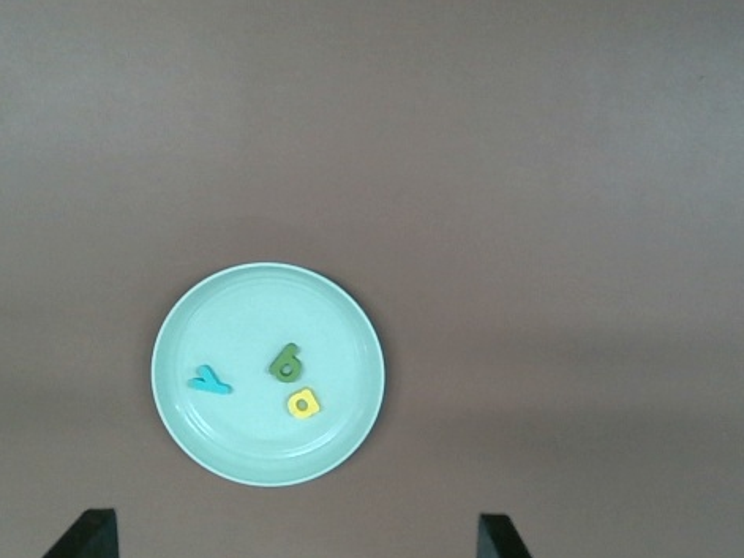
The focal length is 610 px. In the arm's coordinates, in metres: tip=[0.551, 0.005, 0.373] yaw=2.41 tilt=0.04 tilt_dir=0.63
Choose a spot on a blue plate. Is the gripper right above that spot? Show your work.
Blue plate: at (267, 373)
Where the gripper would land: (330, 306)
Gap right in the image ≈ -0.056 m
Gap up in the image ≈ -0.061 m
Image right, in the arm's axes = (cos(yaw), sin(yaw)) = (cos(2.41), sin(2.41)) = (-0.744, 0.668)
Image up, in the arm's axes = (-sin(yaw), cos(yaw)) = (-0.668, -0.744)
Move = gap right * image right + gap up * image up = -0.056 * (-0.744, 0.668) + (-0.061) * (-0.668, -0.744) = (0.082, 0.008) m
Goal = tip + move = (0.551, 0.005) + (0.082, 0.008) = (0.633, 0.013) m
Length of the move = sqrt(0.082^2 + 0.008^2) = 0.082 m
Lined up (within 0.02 m)? 0.082 >= 0.02, so no
